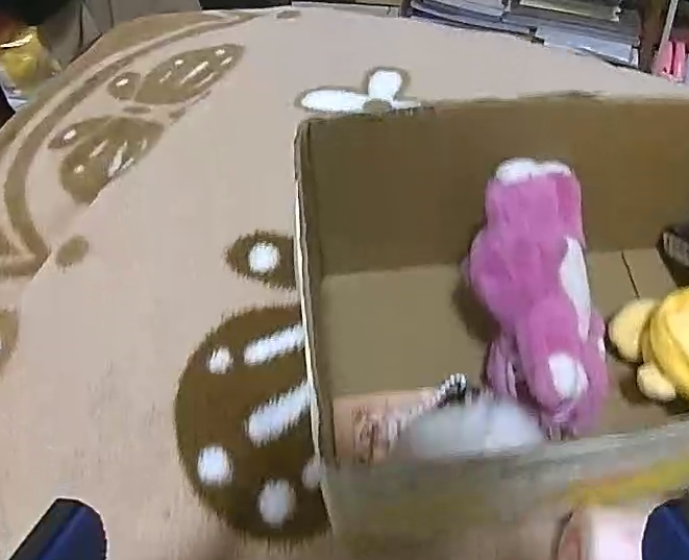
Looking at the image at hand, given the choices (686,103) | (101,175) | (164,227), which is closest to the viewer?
(686,103)

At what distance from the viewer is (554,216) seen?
0.791 ft

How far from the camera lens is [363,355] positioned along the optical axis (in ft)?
1.00

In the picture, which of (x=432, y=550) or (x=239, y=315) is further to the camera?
(x=239, y=315)

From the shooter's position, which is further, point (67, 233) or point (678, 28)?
point (678, 28)

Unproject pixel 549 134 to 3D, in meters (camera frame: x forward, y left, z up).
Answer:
(0.263, -0.088, 0.064)

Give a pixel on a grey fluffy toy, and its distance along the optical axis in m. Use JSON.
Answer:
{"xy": [473, 428], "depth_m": 0.229}

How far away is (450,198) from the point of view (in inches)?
11.46

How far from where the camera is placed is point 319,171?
26.9 centimetres

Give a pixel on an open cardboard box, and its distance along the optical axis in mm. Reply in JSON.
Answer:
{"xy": [374, 495], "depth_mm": 183}

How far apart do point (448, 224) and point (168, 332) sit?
5.99 inches

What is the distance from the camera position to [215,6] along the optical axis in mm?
1150

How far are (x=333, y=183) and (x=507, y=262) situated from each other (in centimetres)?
8.3

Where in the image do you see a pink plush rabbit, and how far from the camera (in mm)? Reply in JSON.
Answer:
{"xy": [536, 287], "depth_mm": 245}

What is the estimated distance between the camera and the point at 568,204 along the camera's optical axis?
256mm

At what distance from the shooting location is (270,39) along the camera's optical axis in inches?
20.19

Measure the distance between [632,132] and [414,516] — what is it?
19.0 cm

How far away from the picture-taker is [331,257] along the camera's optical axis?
31.9cm

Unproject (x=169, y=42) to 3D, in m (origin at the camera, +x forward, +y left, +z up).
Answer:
(0.546, 0.160, 0.218)

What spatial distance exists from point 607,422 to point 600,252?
10.2cm
